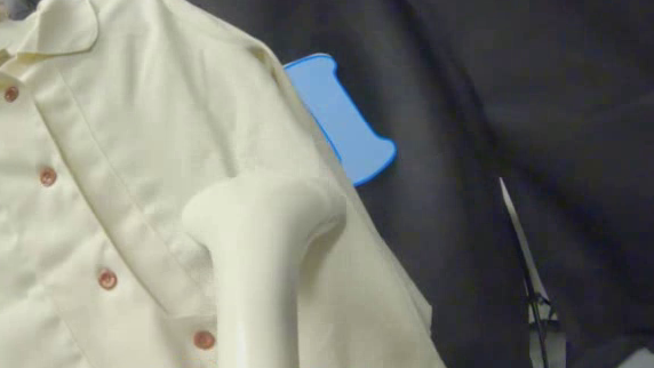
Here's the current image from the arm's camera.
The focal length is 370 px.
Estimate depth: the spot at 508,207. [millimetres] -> Maybe 878 millimetres.
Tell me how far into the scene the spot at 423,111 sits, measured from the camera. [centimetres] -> Its depth is about 76.0 centimetres.
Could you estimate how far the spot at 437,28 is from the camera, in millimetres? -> Depth: 861 millimetres.
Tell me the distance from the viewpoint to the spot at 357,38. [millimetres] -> Estimated at 814 millimetres.
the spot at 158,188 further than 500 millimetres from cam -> No
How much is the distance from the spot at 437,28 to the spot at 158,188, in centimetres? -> ~87.4 centimetres
